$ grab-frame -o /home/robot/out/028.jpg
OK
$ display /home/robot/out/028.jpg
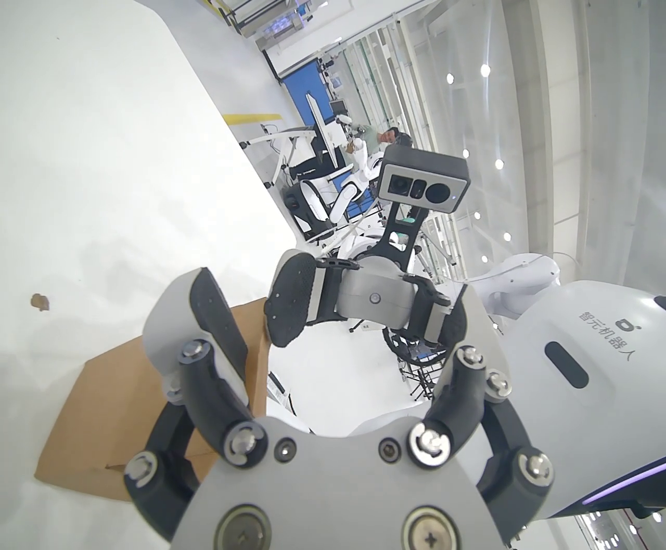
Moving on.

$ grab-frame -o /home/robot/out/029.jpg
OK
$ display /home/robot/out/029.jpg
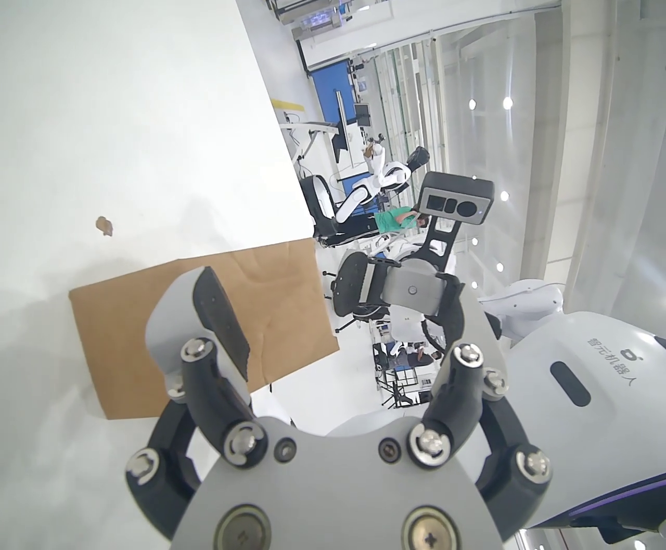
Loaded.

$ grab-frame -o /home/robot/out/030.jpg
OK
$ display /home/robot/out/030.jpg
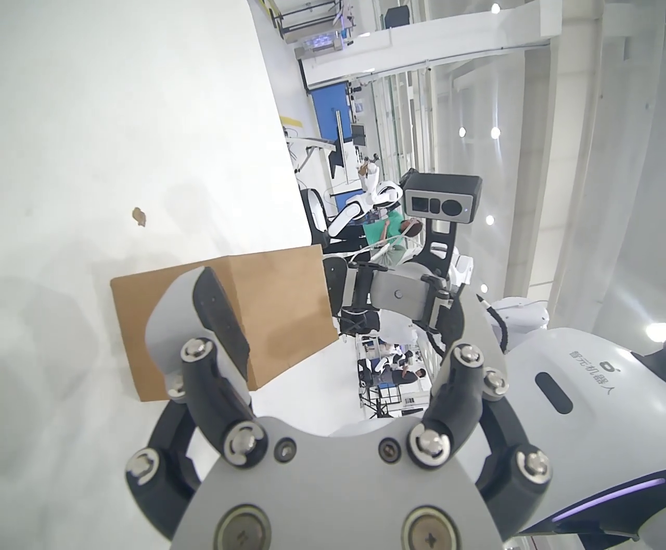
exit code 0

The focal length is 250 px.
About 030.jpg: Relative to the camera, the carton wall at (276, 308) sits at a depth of 169 mm.
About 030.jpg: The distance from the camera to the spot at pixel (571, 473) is 276 mm.
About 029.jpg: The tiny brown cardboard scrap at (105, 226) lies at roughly 164 mm from the camera.
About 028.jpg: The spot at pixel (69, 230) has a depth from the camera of 198 mm.
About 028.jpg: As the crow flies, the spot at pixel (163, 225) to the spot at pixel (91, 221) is 82 mm.
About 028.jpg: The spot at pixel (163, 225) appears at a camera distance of 298 mm.
